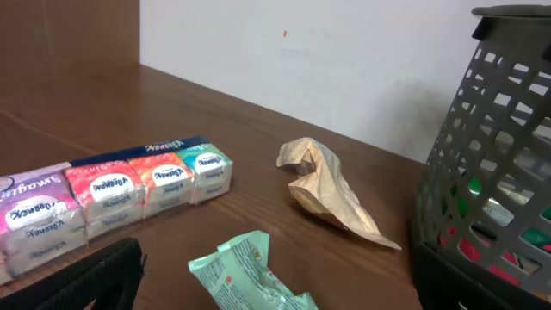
[request] In the direction the gripper is pointing, how far off is the light green packet at x=232, y=272 in inches? No need to be exact.
[reply] 4 inches.
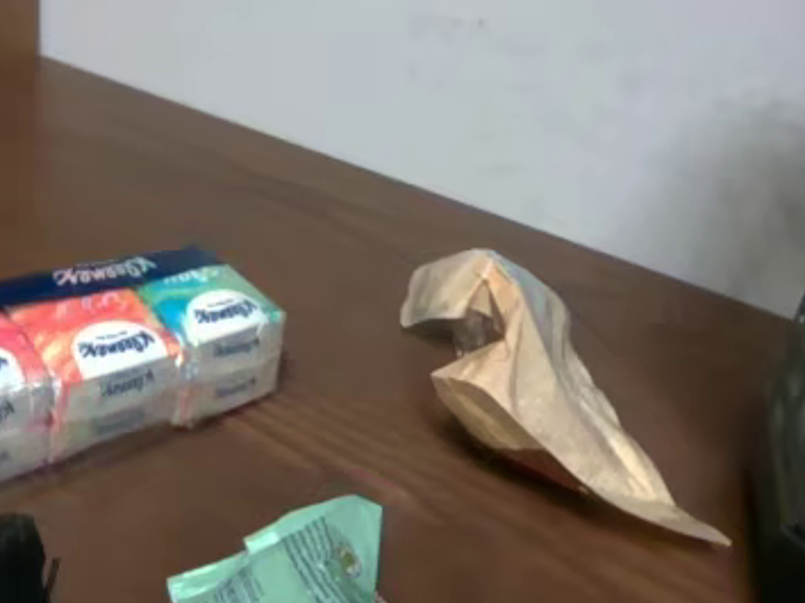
[request] In the direction the gripper is pointing, how far off is the beige packet at x=521, y=394 in inches? No need to be exact.
[reply] 9 inches.
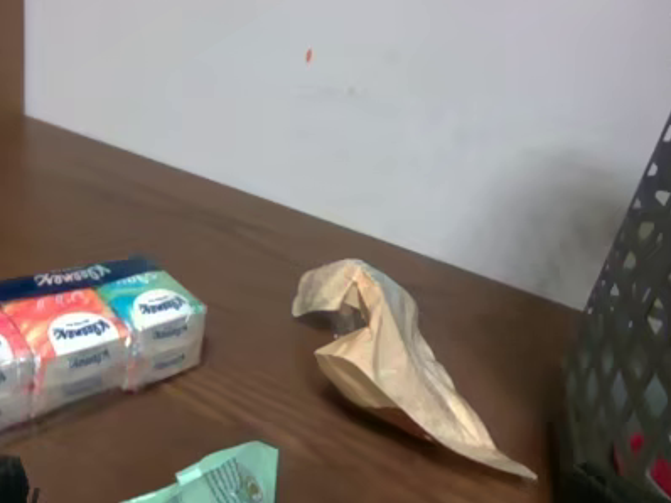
[request] In the direction the gripper is pointing, how far off is the beige packet at x=378, y=362 in inches? No need to be exact.
[reply] 9 inches.
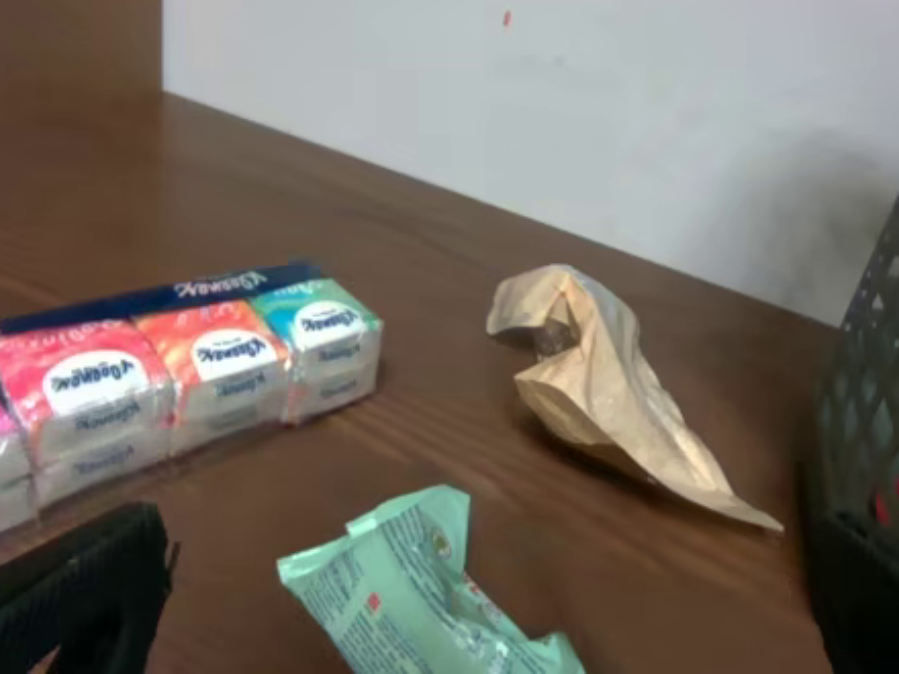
[request] In the direction the gripper is pointing, how far off is the tissue pack at x=219, y=348 in inches? No need to be exact.
[reply] 7 inches.
